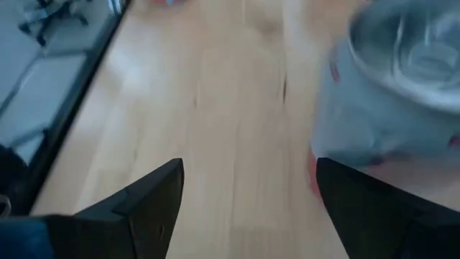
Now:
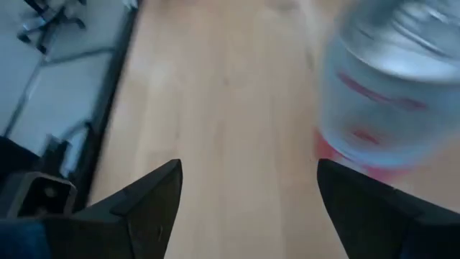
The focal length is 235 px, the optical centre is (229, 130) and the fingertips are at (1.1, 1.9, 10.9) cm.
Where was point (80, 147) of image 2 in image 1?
[29, 159]
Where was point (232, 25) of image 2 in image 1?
[212, 43]
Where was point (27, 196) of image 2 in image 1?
out of view
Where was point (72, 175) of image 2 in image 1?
[13, 190]
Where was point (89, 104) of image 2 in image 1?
[53, 110]
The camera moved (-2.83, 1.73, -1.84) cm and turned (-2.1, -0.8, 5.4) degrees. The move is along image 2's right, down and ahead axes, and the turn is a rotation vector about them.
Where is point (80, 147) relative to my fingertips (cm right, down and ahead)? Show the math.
Match in image 1: (29, 159)
Lens distortion: small
With the camera's turn undone = (29, 159) rotated by (2.1, 0.8, -5.4) degrees = (39, 168)
Shift in x = 39 - 80 = -41 px
Pixels from centre = 39 - 229 = -190 px
Depth = (focal length · move right - pixels from centre · move ahead) / shift = (235 · (-2.83) - (-190) · (-1.84)) / (-41) = (-665.05 - 349.6) / (-41) = -1014.65 / (-41) = 24.7 cm
Right of the camera = (x - centre x) · depth / focal length = (80 - 229) · 24.7 / 235 = -15.7 cm
Down from the camera = (y - centre y) · depth / focal length = (147 - 130) · 24.7 / 235 = 1.8 cm
From the fingertips = (right, down, depth) - fingertips = (-15.7, 1.8, 24.7) - (1.1, 1.9, 10.9) = (-16.8, -0.1, 13.8) cm
Between the fingers? no
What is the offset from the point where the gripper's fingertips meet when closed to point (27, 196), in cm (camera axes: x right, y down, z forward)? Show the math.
Match in image 1: out of view, so can't triangulate
Estimated depth ≈ 18.2 cm
Right of the camera ≈ -15.8 cm
Down from the camera ≈ 5.2 cm
From the fingertips = (right, down, depth) - fingertips = (-15.8, 5.2, 18.2) - (1.1, 1.9, 10.9) = (-16.9, 3.3, 7.3) cm
Between the fingers? no
